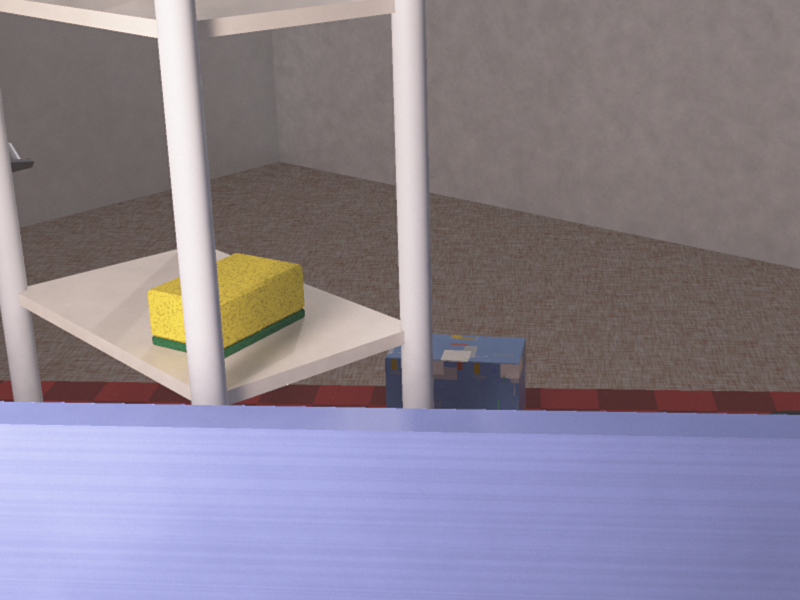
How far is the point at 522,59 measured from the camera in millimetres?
4170

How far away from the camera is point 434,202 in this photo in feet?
14.741

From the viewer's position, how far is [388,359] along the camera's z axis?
1172 mm

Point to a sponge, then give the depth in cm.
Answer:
(244, 303), 79.5 cm

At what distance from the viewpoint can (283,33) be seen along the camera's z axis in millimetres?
4941

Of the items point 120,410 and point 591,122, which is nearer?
point 120,410

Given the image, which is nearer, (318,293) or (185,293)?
(185,293)

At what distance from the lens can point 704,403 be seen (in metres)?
1.241

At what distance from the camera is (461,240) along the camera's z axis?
404.4 centimetres

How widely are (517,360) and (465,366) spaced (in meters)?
0.049

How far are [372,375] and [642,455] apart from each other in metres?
2.577

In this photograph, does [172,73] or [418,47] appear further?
[418,47]

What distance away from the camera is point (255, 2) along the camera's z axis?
0.743 m

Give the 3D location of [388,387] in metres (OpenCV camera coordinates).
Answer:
(-0.011, 0.083, 1.182)

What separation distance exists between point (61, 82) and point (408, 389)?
12.399 feet

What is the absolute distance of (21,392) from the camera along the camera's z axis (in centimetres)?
94.4

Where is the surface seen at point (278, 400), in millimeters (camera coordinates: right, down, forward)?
(-125, 104, 1276)

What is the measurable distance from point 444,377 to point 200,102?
55.0 centimetres
